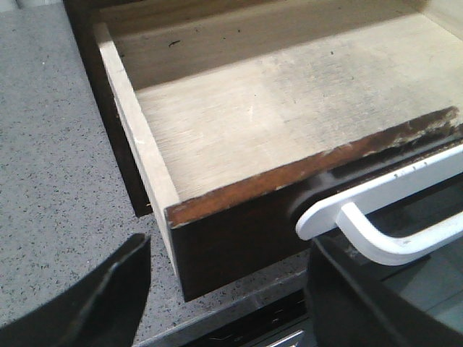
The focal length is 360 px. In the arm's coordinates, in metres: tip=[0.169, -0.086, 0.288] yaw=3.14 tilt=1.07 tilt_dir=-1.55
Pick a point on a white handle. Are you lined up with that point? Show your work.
White handle: at (396, 248)
Where the gripper would land if lowered vertically: (231, 332)
Error right in the picture: about 0.068 m
Error up in the picture: about 0.018 m
Picture right, in the arm's axes = (cos(yaw), sin(yaw)) = (cos(3.14), sin(3.14)) = (-1.000, 0.002)
Picture up, in the arm's axes = (-sin(yaw), cos(yaw)) = (-0.002, -1.000)
Move = error right * picture right + error up * picture up = 0.068 * (-1.000, 0.002) + 0.018 * (-0.002, -1.000) = (-0.068, -0.018) m
New position = tip + move = (0.169, -0.086) + (-0.068, -0.018) = (0.101, -0.104) m
Distance to move = sqrt((-0.068)^2 + (-0.018)^2) = 0.070 m
Lined up (within 0.02 m)? 0.070 >= 0.02, so no
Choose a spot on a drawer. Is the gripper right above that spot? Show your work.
Drawer: at (239, 231)
Where the gripper would land if lowered vertically: (231, 332)
Error right in the picture: about 0.004 m
Error up in the picture: about 0.023 m
Picture right, in the arm's axes = (cos(yaw), sin(yaw)) = (cos(3.14), sin(3.14)) = (-1.000, 0.002)
Picture up, in the arm's axes = (-sin(yaw), cos(yaw)) = (-0.002, -1.000)
Move = error right * picture right + error up * picture up = 0.004 * (-1.000, 0.002) + 0.023 * (-0.002, -1.000) = (-0.004, -0.023) m
New position = tip + move = (0.169, -0.086) + (-0.004, -0.023) = (0.165, -0.109) m
Distance to move = sqrt((-0.004)^2 + (-0.023)^2) = 0.023 m
Lined up (within 0.02 m)? 0.023 >= 0.02, so no
